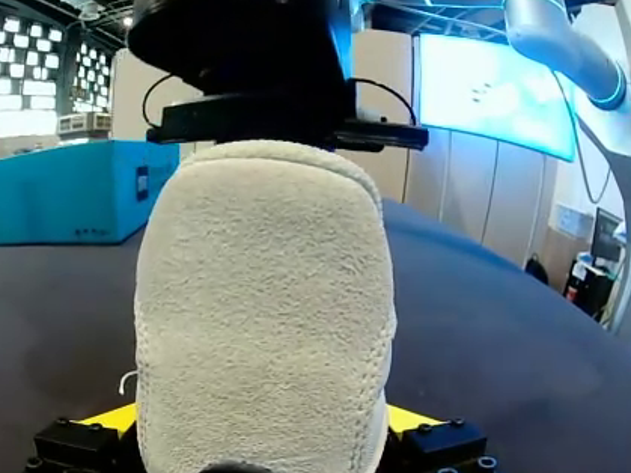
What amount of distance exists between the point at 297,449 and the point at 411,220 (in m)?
0.73

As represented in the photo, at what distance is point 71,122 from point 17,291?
4.25 metres

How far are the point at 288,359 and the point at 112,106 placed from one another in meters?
2.99

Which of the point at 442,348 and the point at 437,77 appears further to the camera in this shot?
the point at 437,77

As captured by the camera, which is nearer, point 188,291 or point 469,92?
point 188,291

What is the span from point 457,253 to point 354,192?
500mm

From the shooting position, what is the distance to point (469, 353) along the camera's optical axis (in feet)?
0.71

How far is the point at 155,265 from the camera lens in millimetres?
62

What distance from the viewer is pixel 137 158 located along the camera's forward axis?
41.5cm

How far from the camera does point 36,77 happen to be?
11.519 ft

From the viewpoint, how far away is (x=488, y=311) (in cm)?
29.8

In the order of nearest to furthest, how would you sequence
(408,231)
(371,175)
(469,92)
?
(408,231)
(469,92)
(371,175)

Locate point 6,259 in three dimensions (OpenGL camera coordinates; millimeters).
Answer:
(-402, -12, -272)

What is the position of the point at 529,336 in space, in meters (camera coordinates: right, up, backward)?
(0.217, -0.086, -0.253)

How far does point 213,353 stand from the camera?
0.06m

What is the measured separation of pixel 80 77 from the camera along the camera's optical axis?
165.91 inches

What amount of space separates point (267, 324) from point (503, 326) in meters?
0.29

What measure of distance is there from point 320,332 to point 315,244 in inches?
0.69

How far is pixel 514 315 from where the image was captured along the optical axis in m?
0.29

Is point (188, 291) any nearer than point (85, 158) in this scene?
Yes

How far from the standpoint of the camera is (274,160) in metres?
0.07

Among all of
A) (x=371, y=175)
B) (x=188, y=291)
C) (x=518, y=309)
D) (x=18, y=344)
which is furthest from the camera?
(x=371, y=175)

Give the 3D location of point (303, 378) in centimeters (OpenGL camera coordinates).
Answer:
(-0.2, -2.8, -5.9)
